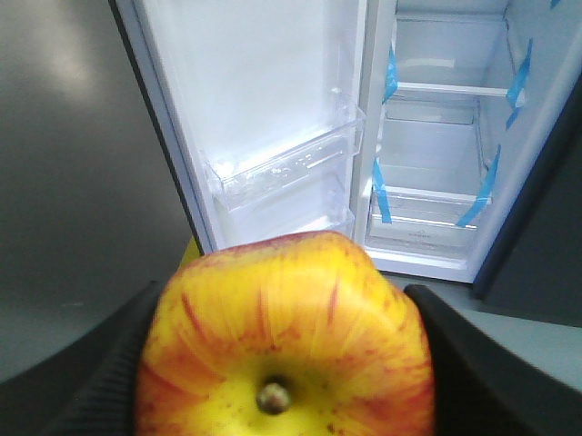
depth to pixel (164, 285)	4 inches.
depth reading for pixel (20, 76)	89 inches.
distance between pixel (524, 179) and pixel (81, 399)	43 inches.
pixel (58, 311) / pixel (164, 285) distance	59 inches.
